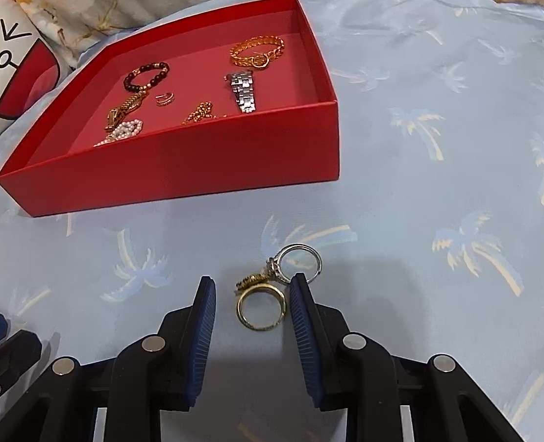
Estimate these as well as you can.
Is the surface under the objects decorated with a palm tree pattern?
Yes, the pale blue-grey surface has palm trees printed on it.

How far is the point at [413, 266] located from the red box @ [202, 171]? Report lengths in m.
0.115 m

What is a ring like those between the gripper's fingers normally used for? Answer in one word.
Adornment

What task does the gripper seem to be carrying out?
Picking up rings

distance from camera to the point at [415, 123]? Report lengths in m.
0.180 m

